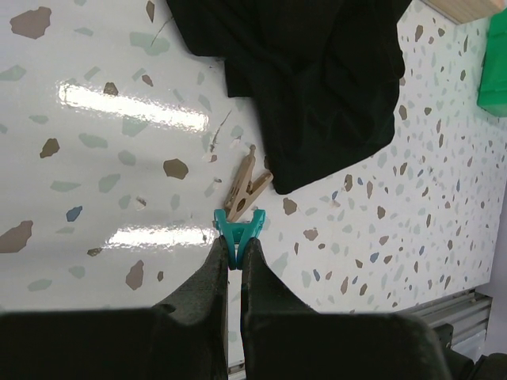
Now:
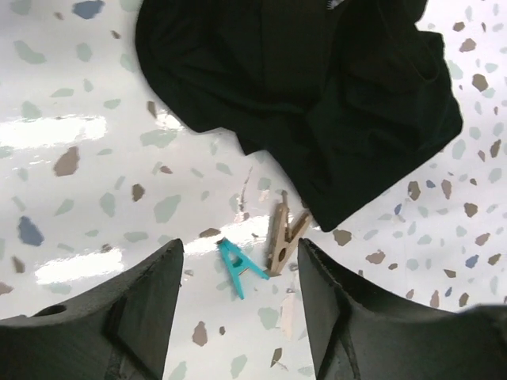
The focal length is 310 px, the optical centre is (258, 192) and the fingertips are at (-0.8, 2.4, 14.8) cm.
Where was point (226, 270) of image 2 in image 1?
[181, 208]
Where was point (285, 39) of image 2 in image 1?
out of view
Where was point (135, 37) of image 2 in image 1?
out of view
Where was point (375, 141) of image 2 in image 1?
[338, 124]
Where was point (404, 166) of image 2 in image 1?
[347, 158]
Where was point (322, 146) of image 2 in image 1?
[301, 109]
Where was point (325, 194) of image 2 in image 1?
[289, 157]
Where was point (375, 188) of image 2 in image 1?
[324, 169]
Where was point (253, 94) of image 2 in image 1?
[259, 37]
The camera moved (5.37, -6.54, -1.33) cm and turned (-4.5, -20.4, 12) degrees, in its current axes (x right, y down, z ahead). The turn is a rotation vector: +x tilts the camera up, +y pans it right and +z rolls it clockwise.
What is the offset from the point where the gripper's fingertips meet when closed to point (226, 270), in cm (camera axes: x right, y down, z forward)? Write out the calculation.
Same point in image 1: (181, 208)
Lens distortion: small
Corrected for the turn = (181, 208) rotated by (4.5, 20.4, -12) degrees = (295, 187)
Parallax in y = 187 - 270 = -83 px
Pixels from centre = 187 - 192 = -5 px
Depth = (focal length * move down - pixels from centre * move ahead) / parallax = (310 * (-6.54) - (-5) * (-1.33)) / (-83) = (-2027.4 - 6.65) / (-83) = -2034.05 / (-83) = 24.5 cm
Right of the camera = (x - centre x) * depth / focal length = (226 - 258) * 24.5 / 310 = -2.5 cm
Down from the camera = (y - centre y) * depth / focal length = (270 - 192) * 24.5 / 310 = 6.2 cm
From the fingertips = (right, down, depth) - fingertips = (-2.5, 6.2, 24.5) - (-0.8, 2.4, 14.8) = (-1.7, 3.8, 9.7) cm
Would closing now pinch that exact spot? no
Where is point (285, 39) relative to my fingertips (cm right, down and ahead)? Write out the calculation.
Same point in image 1: out of view, so can't triangulate
Depth: about 18.4 cm
Right of the camera = (x - centre x) * depth / focal length = (285 - 258) * 18.4 / 310 = 1.6 cm
Down from the camera = (y - centre y) * depth / focal length = (39 - 192) * 18.4 / 310 = -9.1 cm
From the fingertips = (right, down, depth) - fingertips = (1.6, -9.1, 18.4) - (-0.8, 2.4, 14.8) = (2.4, -11.5, 3.6) cm
Would closing now pinch that exact spot? no
